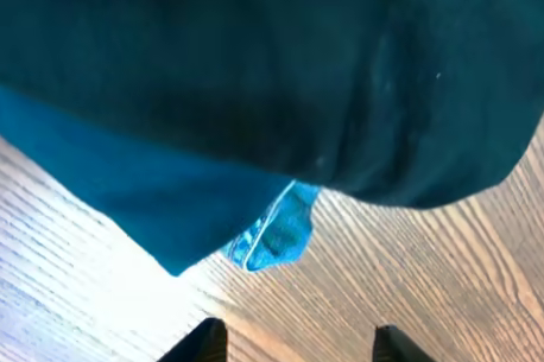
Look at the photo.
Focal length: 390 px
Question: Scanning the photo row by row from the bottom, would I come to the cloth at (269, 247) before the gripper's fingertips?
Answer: Nope.

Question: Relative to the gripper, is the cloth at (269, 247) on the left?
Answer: Yep.

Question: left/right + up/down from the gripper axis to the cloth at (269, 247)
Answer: Left: 0.016 metres and down: 0.034 metres.

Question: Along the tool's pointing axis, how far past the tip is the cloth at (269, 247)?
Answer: 0.094 metres.

